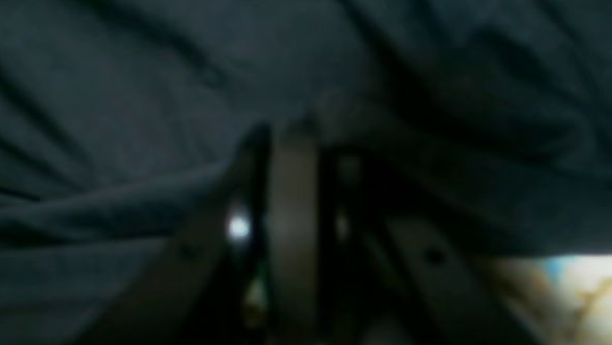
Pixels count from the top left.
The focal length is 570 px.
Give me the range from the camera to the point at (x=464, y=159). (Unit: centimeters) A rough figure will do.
13 cm.
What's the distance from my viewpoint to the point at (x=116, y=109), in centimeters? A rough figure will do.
19 cm.
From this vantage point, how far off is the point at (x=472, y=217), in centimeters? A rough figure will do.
13 cm.
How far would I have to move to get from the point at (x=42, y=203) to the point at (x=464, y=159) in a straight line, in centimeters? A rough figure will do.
15 cm.
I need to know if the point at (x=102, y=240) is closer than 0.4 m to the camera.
Yes.
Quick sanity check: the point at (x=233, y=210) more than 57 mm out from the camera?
Yes.
